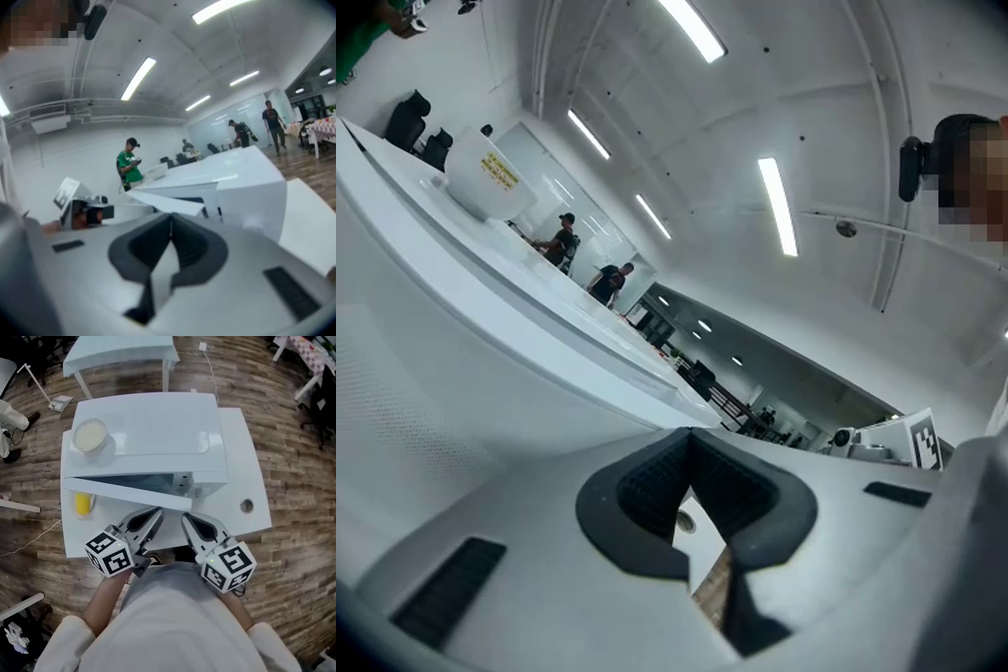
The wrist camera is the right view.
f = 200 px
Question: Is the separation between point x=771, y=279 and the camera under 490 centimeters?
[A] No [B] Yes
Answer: [B] Yes

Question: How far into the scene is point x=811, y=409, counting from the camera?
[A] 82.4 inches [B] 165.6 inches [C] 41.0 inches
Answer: [B] 165.6 inches

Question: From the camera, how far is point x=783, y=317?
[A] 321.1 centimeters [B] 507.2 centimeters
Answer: [A] 321.1 centimeters

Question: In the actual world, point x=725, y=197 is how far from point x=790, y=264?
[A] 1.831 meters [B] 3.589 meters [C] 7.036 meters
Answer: [A] 1.831 meters

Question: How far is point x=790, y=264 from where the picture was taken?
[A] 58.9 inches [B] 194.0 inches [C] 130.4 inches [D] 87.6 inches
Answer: [C] 130.4 inches

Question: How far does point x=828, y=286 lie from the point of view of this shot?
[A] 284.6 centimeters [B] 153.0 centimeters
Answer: [A] 284.6 centimeters

